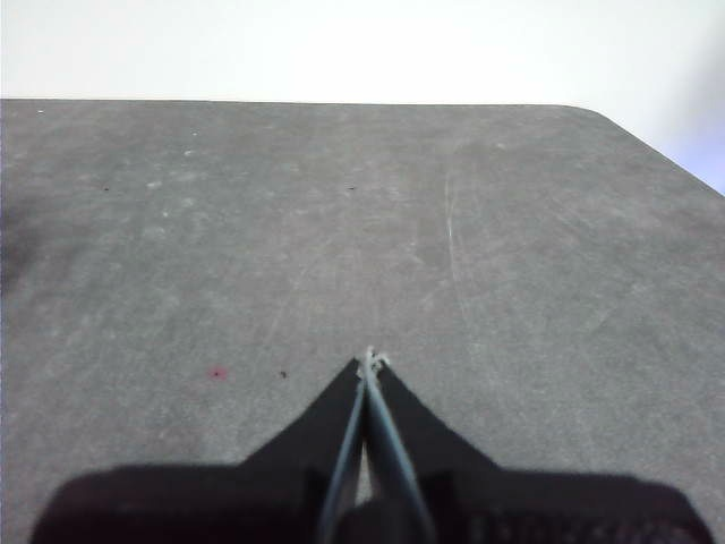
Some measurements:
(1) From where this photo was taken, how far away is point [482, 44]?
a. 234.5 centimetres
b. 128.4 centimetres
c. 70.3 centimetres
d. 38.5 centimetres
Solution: c
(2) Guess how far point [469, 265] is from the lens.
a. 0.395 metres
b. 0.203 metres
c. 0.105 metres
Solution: a
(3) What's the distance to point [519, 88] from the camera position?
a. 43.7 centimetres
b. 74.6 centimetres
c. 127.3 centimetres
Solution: b
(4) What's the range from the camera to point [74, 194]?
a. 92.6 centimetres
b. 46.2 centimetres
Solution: b
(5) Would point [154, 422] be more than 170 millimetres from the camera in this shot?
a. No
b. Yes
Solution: b
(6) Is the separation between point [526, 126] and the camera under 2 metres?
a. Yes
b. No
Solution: a
